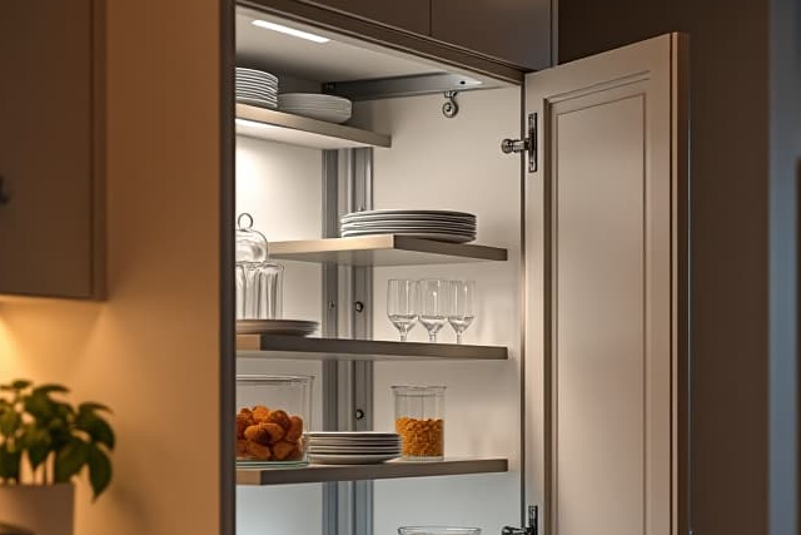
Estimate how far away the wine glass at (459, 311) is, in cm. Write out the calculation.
Edges: (461, 280), (459, 343)
Actual size ~ 13.8 cm
Size in the image = sqrt((461 - 459)**2 + (343 - 280)**2) = 63 px
Focal length ~ 1550 px
Depth = focal length * actual size / size in the image = 1550 * 13.8 / 63 = 339.5 cm
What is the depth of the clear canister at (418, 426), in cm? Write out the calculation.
Edges: (418, 386), (418, 458)
Actual size ~ 15.7 cm
Size in the image = 458 - 386 = 72 px
Depth = focal length * actual size / size in the image = 1550 * 15.7 / 72 = 338.0 cm
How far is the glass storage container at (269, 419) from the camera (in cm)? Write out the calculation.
Edges: (273, 375), (273, 463)
Actual size ~ 17.1 cm
Size in the image = 463 - 375 = 88 px
Depth = focal length * actual size / size in the image = 1550 * 17.1 / 88 = 301.2 cm
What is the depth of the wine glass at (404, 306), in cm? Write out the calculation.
Edges: (401, 279), (404, 341)
Actual size ~ 13.4 cm
Size in the image = sqrt((404 - 401)**2 + (341 - 279)**2) = 62 px
Depth = focal length * actual size / size in the image = 1550 * 13.4 / 62 = 335.0 cm
